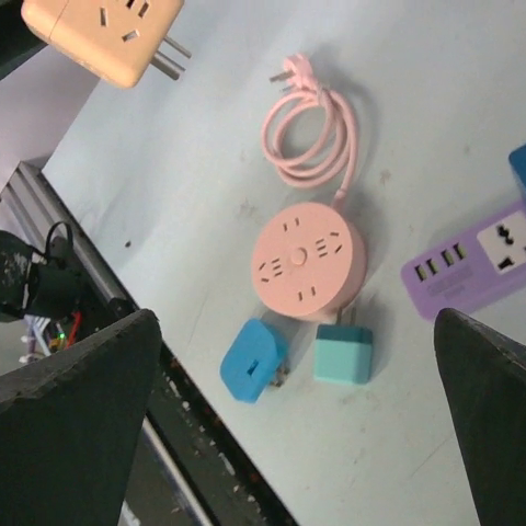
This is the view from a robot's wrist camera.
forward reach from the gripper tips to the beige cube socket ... 14.6 cm
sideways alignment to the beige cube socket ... 9.0 cm left
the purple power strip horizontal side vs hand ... right
